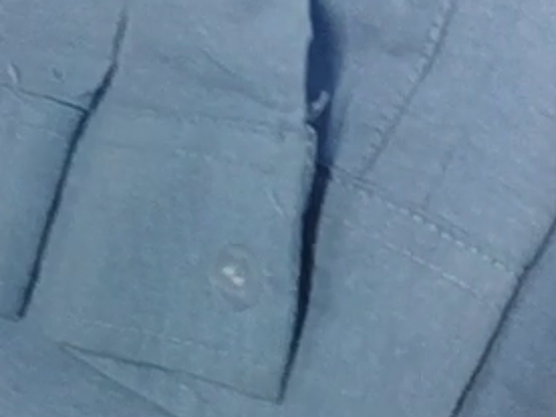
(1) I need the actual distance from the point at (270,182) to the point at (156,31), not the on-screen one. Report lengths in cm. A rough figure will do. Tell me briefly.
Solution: Around 5 cm.
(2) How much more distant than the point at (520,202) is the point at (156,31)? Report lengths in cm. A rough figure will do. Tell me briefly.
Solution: 3 cm, approximately.
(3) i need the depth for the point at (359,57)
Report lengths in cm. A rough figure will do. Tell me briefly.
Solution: 13 cm or so.
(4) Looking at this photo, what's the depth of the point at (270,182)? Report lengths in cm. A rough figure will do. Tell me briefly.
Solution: It's about 13 cm away.
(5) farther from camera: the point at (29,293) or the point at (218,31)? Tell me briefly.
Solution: The point at (29,293), it's more distant.
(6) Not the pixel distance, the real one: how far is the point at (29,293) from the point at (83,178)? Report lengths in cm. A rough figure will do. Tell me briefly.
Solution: Just about 4 cm.
